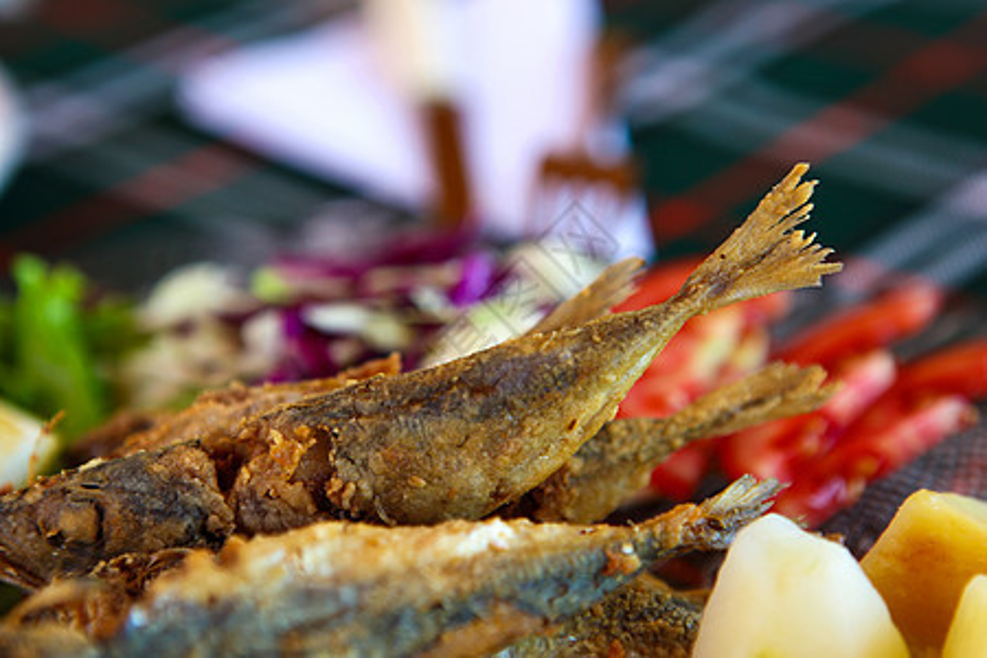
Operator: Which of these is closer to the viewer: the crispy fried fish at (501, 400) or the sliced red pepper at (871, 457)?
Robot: The crispy fried fish
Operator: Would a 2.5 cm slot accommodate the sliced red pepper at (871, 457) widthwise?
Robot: Yes
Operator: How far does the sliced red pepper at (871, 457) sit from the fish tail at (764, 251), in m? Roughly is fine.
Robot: 0.11 m
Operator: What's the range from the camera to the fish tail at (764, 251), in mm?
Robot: 238 mm
